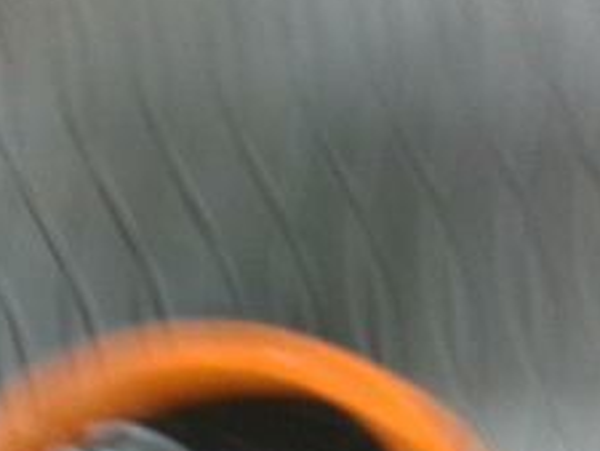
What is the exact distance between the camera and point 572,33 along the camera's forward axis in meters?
0.105

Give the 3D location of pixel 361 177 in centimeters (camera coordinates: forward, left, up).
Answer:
(10.7, -0.8, 0.6)

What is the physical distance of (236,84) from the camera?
0.352ft

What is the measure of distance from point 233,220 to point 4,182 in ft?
0.101

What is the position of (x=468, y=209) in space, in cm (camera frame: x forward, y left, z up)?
(10.6, -2.2, 0.2)

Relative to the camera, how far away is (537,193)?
0.347ft

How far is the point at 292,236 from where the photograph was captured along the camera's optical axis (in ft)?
0.354

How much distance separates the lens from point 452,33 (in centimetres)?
10.6

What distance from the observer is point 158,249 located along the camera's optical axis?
0.357 ft

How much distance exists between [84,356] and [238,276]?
24 mm

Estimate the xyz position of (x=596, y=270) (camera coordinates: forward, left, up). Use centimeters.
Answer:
(10.6, -3.8, -0.6)

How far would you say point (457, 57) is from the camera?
10.6cm

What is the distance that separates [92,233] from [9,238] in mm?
11

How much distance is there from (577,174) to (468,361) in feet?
0.091

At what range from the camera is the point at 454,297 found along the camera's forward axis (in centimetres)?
10.7

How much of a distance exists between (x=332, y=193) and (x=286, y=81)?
0.62 inches

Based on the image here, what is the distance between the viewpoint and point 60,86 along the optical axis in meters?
0.108

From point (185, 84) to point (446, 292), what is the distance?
0.044 m
